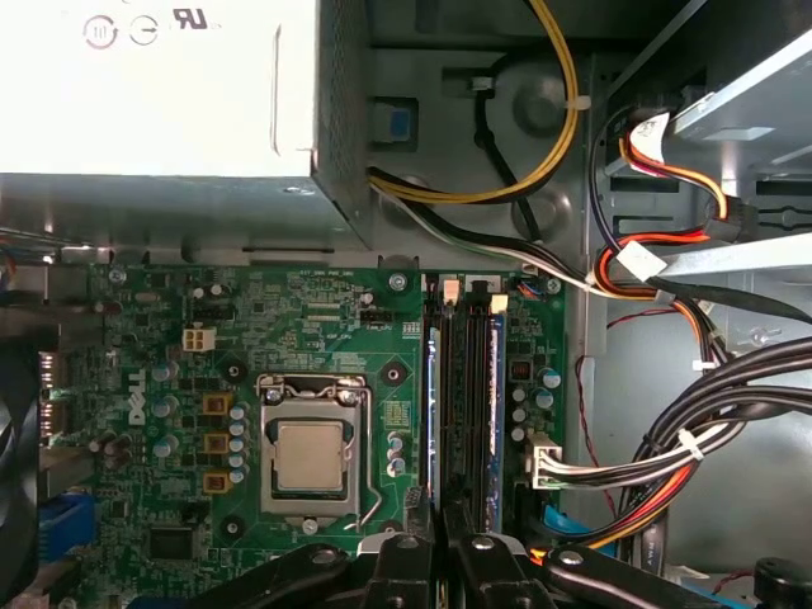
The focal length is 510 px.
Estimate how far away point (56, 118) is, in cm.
9.3
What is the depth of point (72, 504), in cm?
22.9
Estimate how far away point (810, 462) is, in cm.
25.7
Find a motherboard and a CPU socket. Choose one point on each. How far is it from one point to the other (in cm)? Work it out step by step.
Motherboard: pixel (260, 411), depth ≈ 23.3 cm
CPU socket: pixel (311, 411), depth ≈ 23.2 cm
Gap in the image plane ≈ 2.4 cm
Depth gap = 23.3 - 23.2 = 0.1 cm
Total distance = √(gap in the image plane² + depth gap²) = √(2.4² + 0.1²) = 2.4 cm
